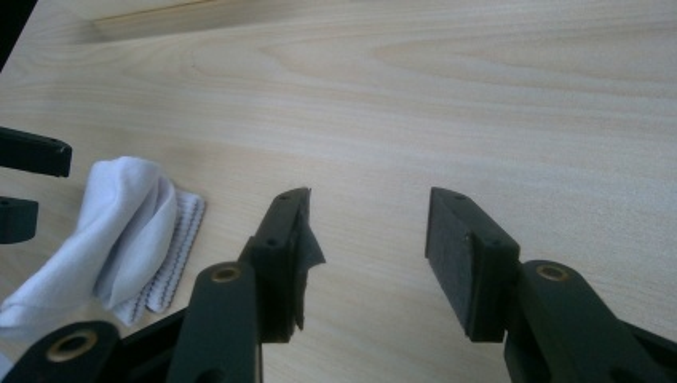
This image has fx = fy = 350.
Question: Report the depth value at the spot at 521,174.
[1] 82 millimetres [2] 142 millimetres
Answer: 2

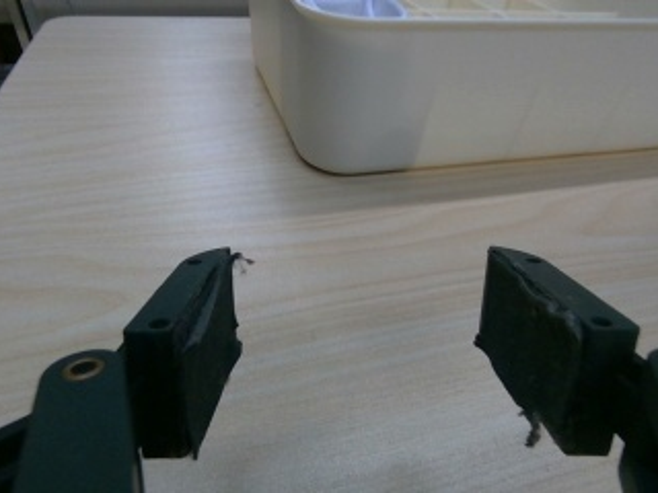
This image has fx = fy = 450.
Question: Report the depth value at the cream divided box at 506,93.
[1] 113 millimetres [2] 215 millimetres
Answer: 2

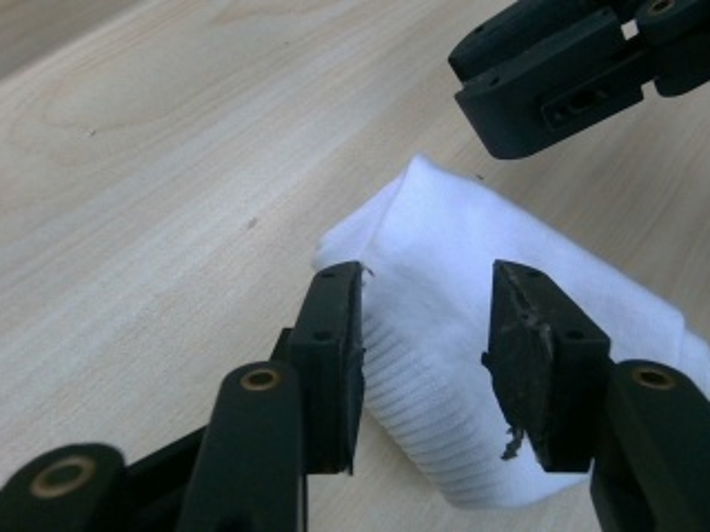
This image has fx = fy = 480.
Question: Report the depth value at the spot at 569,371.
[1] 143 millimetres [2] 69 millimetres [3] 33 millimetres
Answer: 2

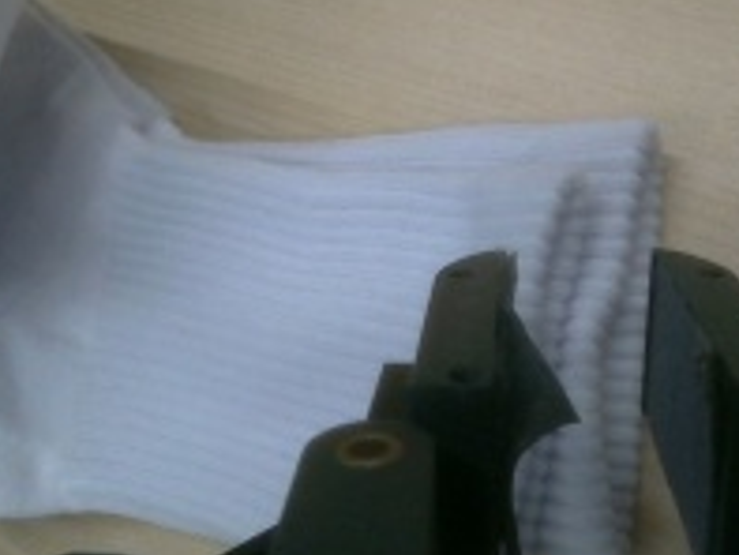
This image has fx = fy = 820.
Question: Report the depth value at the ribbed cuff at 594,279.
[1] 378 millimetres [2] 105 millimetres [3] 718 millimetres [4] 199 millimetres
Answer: 2

